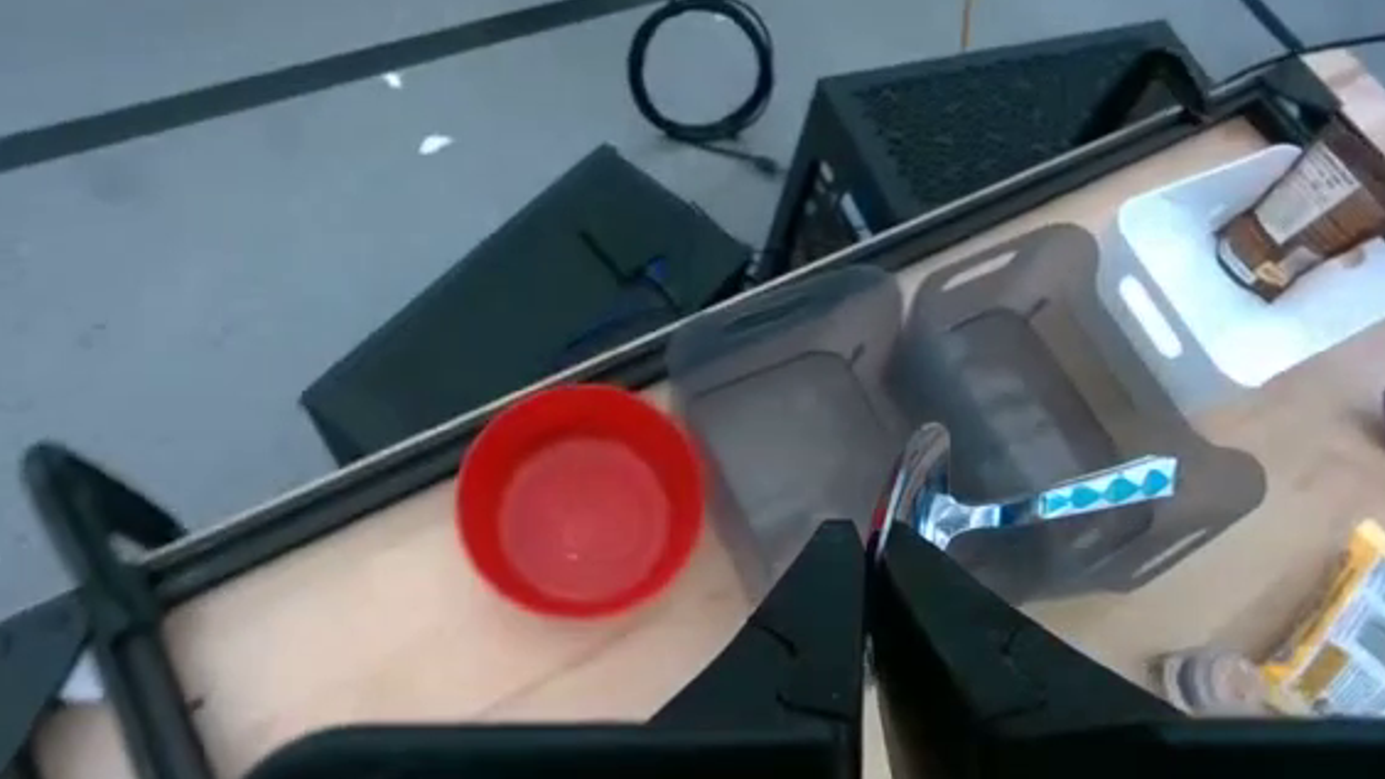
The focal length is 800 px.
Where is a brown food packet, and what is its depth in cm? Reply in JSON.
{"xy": [1339, 202], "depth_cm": 51.8}
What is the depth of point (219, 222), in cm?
133.9
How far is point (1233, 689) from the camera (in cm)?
40.7
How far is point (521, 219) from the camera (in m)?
0.91
